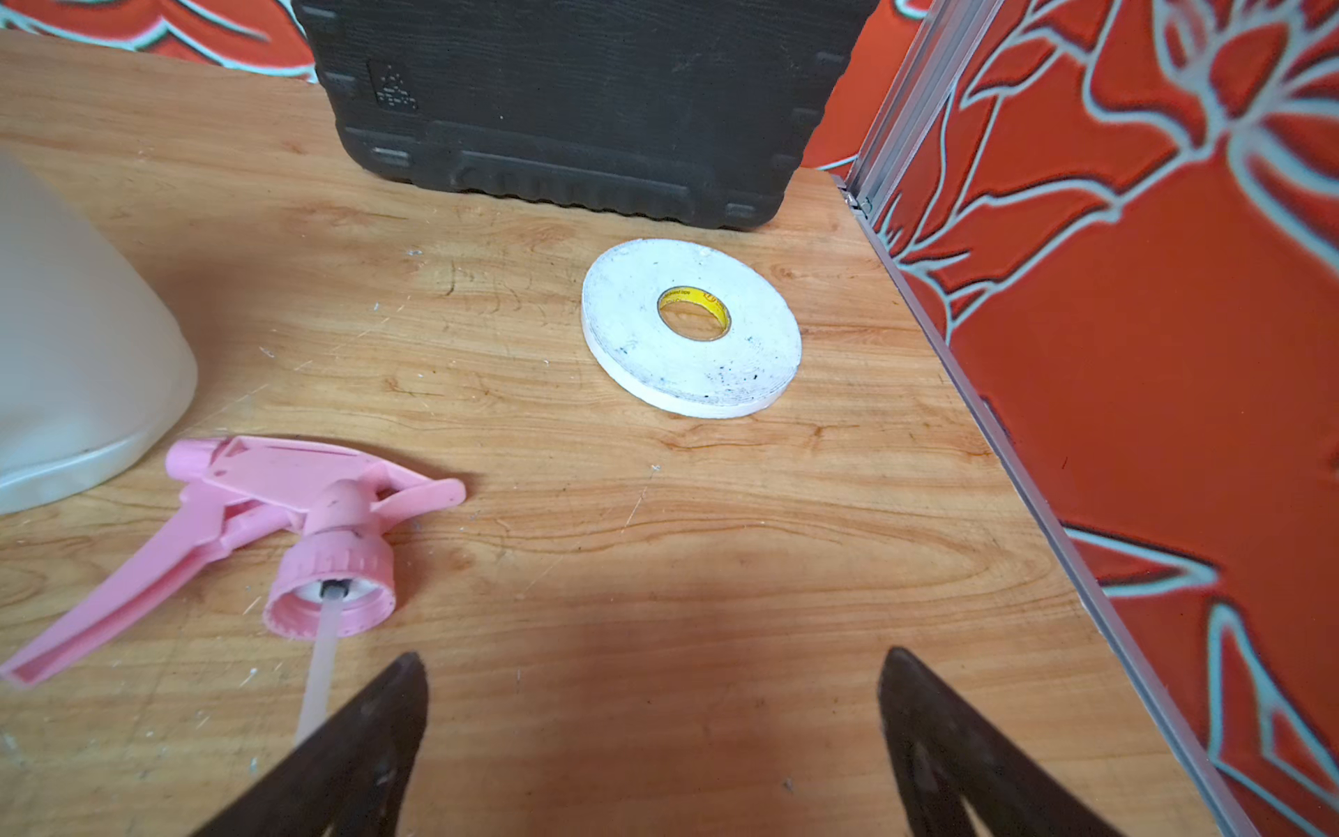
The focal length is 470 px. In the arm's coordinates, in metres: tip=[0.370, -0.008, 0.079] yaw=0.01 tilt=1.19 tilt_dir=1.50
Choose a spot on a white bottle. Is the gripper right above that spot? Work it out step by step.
White bottle: pixel (104, 353)
Going straight down, the gripper lands at: (615, 732)
Error right in the image: about -0.167 m
Error up in the image: about 0.080 m
Image right, in the arm's axes = (cos(yaw), sin(yaw)) = (cos(0.01), sin(0.01)) = (1.000, 0.010)
Image up, in the arm's axes = (-sin(yaw), cos(yaw)) = (-0.010, 1.000)
Move = error right * image right + error up * image up = -0.167 * (1.000, 0.010) + 0.080 * (-0.010, 1.000) = (-0.168, 0.078) m
New position = tip + move = (0.370, -0.008) + (-0.168, 0.078) = (0.202, 0.070) m
Distance to move = sqrt((-0.168)^2 + 0.078^2) = 0.185 m
Lined up (within 0.02 m)? 0.185 >= 0.02, so no
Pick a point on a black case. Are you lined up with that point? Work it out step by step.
Black case: pixel (625, 106)
Going straight down, the gripper lands at: (615, 732)
Error right in the image: about -0.021 m (measured parallel to the ground, though from here the point appears right of the landing spot)
Error up in the image: about 0.254 m
Image right, in the arm's axes = (cos(yaw), sin(yaw)) = (cos(0.01), sin(0.01)) = (1.000, 0.010)
Image up, in the arm's axes = (-sin(yaw), cos(yaw)) = (-0.010, 1.000)
Move = error right * image right + error up * image up = -0.021 * (1.000, 0.010) + 0.254 * (-0.010, 1.000) = (-0.024, 0.254) m
New position = tip + move = (0.370, -0.008) + (-0.024, 0.254) = (0.346, 0.246) m
Distance to move = sqrt((-0.024)^2 + 0.254^2) = 0.255 m
Lined up (within 0.02 m)? 0.255 >= 0.02, so no
